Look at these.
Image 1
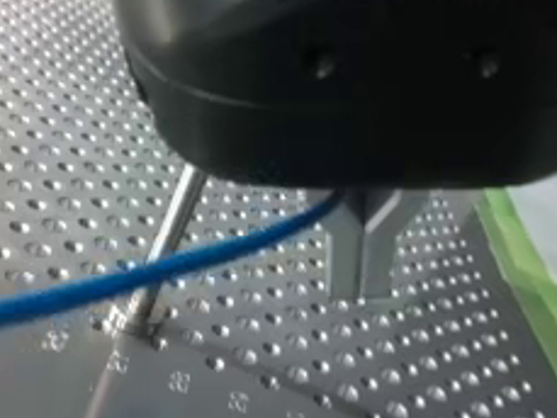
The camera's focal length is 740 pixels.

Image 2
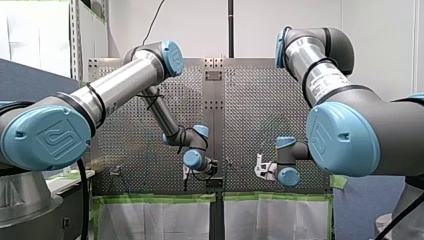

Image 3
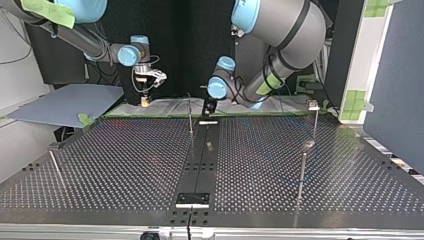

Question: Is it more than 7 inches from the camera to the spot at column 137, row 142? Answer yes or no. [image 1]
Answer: Yes.

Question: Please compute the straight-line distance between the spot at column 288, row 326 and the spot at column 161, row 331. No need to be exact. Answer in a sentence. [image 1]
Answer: Between the spot at column 288, row 326 and the spot at column 161, row 331, the distance is 2 inches.

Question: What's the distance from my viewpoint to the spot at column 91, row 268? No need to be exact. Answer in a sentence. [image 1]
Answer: In camera coordinates, the spot at column 91, row 268 has a depth of 11 inches.

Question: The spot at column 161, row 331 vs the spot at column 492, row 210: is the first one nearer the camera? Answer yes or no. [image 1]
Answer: Yes.

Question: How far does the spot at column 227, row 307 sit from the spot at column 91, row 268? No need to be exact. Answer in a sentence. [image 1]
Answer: From the spot at column 91, row 268 to the spot at column 227, row 307 it is 2 inches.

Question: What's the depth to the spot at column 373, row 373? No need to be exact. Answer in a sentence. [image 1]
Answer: The z-distance from the camera to the spot at column 373, row 373 is 11 inches.

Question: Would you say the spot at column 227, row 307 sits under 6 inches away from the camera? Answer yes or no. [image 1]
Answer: No.

